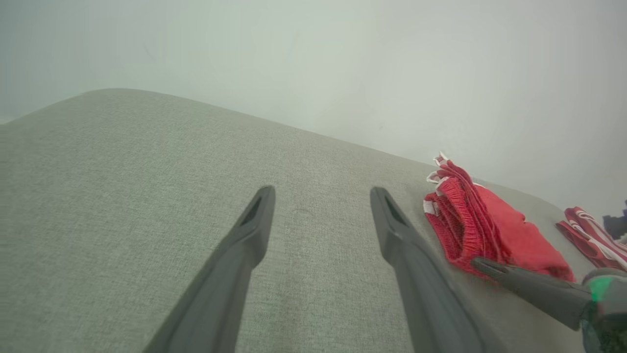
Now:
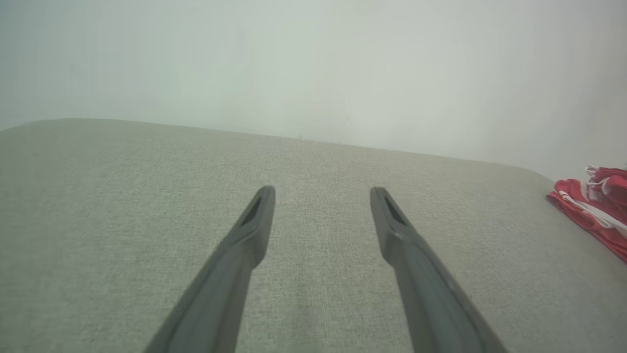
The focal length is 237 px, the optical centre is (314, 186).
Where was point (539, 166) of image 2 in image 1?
[559, 202]
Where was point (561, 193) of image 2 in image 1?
[571, 222]
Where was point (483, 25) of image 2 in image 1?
[520, 58]
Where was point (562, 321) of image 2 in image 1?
[548, 322]
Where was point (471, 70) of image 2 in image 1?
[502, 98]
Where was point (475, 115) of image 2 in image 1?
[501, 141]
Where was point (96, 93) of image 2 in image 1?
[162, 73]
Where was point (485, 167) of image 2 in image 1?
[503, 189]
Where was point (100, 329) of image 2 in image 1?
[183, 244]
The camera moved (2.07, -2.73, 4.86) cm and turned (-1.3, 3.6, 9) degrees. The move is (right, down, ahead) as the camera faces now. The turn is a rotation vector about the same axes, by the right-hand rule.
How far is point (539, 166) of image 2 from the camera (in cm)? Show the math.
Match in image 1: (559, 202)
Lens distortion: too large to triangulate
Estimated depth: about 80.1 cm
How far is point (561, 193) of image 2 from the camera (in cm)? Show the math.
Match in image 1: (571, 222)
Lens distortion: too large to triangulate
Estimated depth: about 38.6 cm
